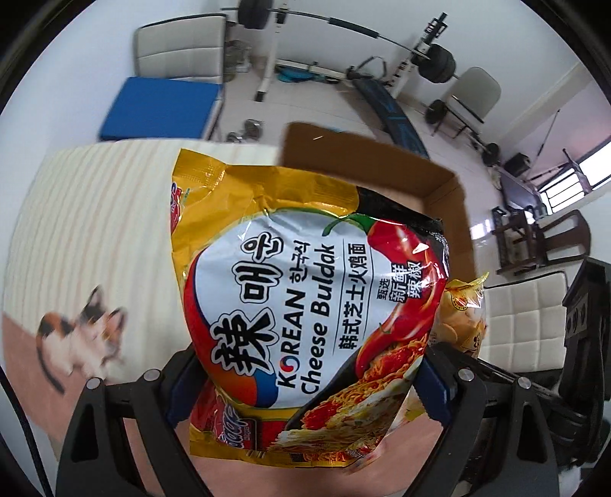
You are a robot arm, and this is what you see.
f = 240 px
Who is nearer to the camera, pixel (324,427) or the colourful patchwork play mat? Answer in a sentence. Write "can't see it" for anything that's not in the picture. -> can't see it
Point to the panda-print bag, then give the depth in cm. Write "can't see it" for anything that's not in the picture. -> can't see it
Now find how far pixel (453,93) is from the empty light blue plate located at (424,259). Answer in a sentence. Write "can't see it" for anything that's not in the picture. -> can't see it
